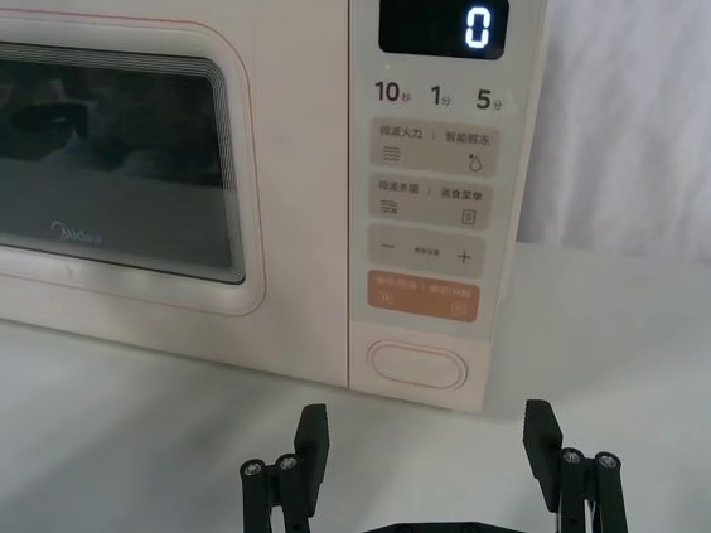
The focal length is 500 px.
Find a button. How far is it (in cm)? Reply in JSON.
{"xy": [417, 366], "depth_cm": 28.1}
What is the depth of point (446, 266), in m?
0.249
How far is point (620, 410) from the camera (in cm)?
31.8
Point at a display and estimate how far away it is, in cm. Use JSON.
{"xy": [444, 28], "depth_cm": 20.2}
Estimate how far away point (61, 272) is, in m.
0.314
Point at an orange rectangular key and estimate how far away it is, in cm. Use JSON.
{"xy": [424, 296], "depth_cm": 26.0}
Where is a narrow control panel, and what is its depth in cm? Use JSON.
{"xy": [435, 188], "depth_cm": 23.3}
